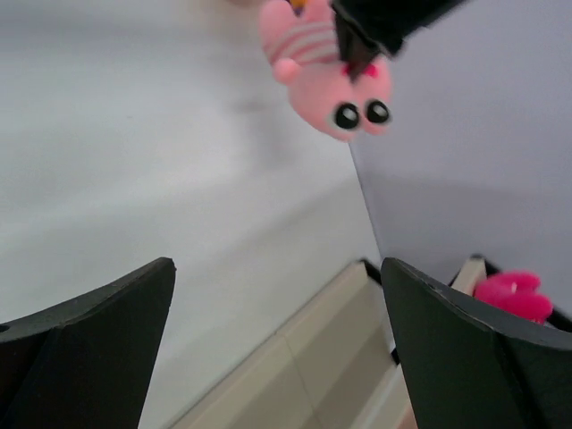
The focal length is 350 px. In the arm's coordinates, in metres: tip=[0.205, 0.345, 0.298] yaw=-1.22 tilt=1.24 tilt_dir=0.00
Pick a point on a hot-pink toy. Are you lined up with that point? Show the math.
Hot-pink toy: pixel (511, 292)
Spot straight below the gripper: (72, 280)
Gap right in the picture ≈ 0.386 m
Gap up in the picture ≈ -0.009 m
Picture right, in the arm's axes = (cos(yaw), sin(yaw)) = (cos(-1.22), sin(-1.22)) = (0.344, -0.939)
Picture up, in the arm's axes = (-sin(yaw), cos(yaw)) = (0.939, 0.344)
Move = gap right × picture right + gap up × picture up = 0.386 × (0.344, -0.939) + (-0.009) × (0.939, 0.344) = (0.124, -0.366) m
Goal = tip + move = (0.205, 0.345) + (0.124, -0.366) = (0.329, -0.021) m
Length of the move = √(0.124² + (-0.366)²) = 0.386 m
Lined up (within 0.02 m)? 0.386 ≥ 0.02, so no
